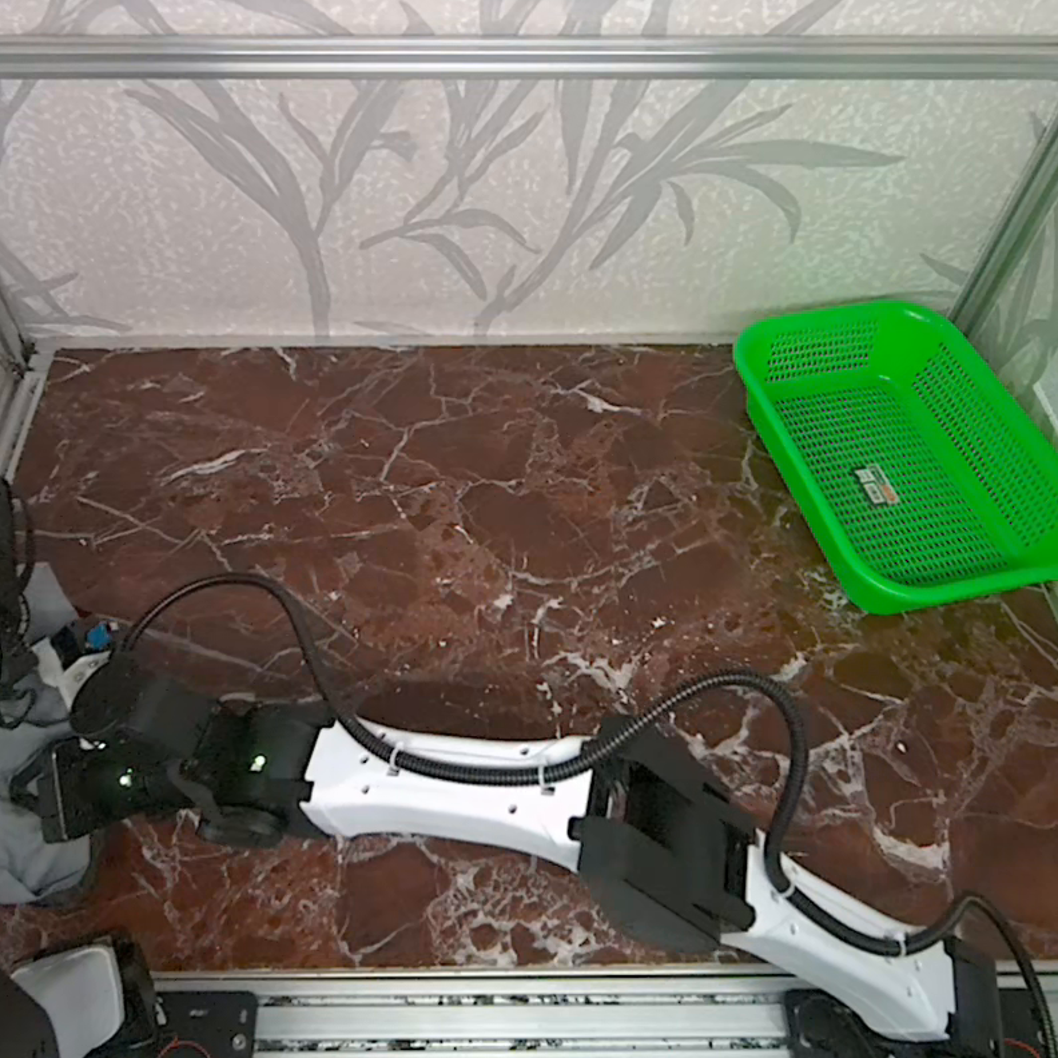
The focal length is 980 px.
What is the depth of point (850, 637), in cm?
98.8
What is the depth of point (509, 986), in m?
0.79
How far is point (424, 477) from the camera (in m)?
1.12
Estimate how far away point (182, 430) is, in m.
1.17
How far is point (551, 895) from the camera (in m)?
0.83
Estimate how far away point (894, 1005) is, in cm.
62.4
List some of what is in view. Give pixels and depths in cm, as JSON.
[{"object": "green plastic basket", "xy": [907, 472], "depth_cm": 111.5}]
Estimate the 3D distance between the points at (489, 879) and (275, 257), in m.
0.73
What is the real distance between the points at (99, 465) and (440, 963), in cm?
64.9
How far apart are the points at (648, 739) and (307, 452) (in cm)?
68.3
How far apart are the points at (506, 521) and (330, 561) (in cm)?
19.7
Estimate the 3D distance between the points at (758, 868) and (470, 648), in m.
0.43
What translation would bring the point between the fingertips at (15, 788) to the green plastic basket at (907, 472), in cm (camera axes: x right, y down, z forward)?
85.6, -23.0, 35.7
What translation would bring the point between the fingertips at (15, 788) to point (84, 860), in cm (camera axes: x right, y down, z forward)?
5.2, 5.7, 0.4
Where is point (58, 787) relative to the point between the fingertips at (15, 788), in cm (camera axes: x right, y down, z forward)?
6.6, -3.1, -8.3
